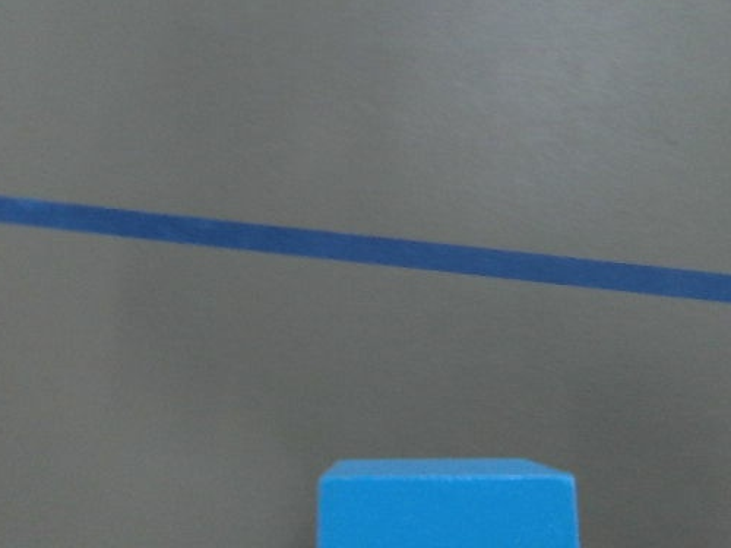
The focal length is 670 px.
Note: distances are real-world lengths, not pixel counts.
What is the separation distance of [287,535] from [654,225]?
16.8 centimetres

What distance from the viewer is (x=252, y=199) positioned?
0.828 ft

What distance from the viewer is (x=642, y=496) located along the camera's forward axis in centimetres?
22.8

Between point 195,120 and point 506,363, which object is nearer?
point 506,363

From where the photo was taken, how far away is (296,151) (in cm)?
25.4

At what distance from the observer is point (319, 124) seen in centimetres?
25.5

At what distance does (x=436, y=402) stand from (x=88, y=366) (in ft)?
0.41

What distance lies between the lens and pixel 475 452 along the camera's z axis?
0.758 ft

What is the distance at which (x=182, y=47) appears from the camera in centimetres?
26.3

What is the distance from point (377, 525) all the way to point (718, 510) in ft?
0.50

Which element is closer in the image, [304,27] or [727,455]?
[727,455]

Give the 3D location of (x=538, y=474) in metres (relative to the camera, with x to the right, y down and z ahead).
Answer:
(0.035, 0.040, 0.136)

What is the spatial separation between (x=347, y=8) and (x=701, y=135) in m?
0.14

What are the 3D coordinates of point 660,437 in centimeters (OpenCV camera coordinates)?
(10.0, 5.5, 22.9)

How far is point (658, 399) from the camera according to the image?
231 mm

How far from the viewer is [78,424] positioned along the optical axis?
24.2 cm

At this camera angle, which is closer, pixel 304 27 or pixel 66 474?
pixel 66 474

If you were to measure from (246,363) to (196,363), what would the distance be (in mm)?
18

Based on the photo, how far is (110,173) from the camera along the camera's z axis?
0.843 feet

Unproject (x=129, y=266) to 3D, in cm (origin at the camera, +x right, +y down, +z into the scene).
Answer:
(-8.7, -0.3, 25.1)

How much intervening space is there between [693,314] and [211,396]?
0.17 meters
